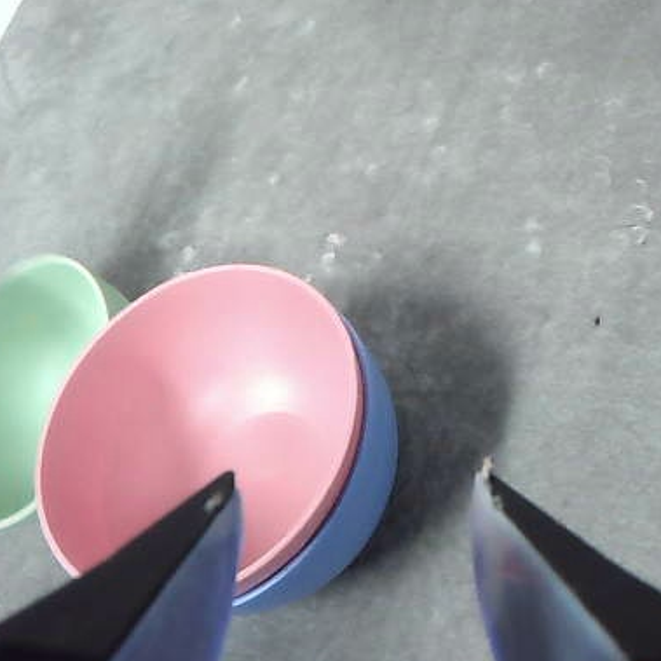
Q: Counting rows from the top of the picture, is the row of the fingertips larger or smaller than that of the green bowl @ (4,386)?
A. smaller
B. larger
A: B
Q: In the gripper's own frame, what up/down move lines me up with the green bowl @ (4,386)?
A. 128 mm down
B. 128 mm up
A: A
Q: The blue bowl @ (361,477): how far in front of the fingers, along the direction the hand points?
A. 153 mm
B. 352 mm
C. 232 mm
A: A
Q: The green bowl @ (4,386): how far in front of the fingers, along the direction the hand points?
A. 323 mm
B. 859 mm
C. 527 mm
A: A
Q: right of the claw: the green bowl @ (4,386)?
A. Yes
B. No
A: B
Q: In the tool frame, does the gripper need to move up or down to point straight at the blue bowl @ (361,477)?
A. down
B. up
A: A
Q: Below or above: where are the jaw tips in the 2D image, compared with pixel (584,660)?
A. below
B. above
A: B
